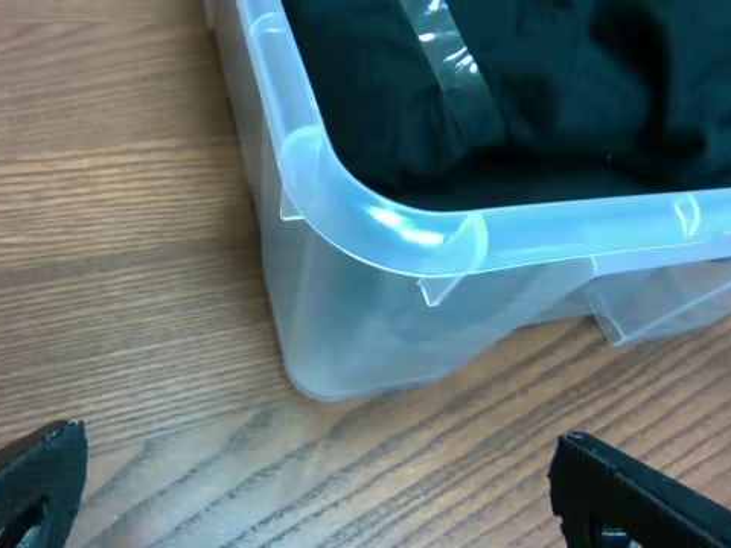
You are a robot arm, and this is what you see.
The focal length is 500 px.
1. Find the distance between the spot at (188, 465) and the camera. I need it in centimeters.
~18.1 centimeters
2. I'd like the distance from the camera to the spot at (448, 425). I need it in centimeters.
~21.8 centimeters
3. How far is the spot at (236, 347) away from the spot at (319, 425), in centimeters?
~4.9 centimeters
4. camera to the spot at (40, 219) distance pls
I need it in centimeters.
~22.1 centimeters
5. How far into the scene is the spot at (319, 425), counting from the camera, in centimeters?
~20.3 centimeters
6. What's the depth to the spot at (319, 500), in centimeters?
~18.7 centimeters
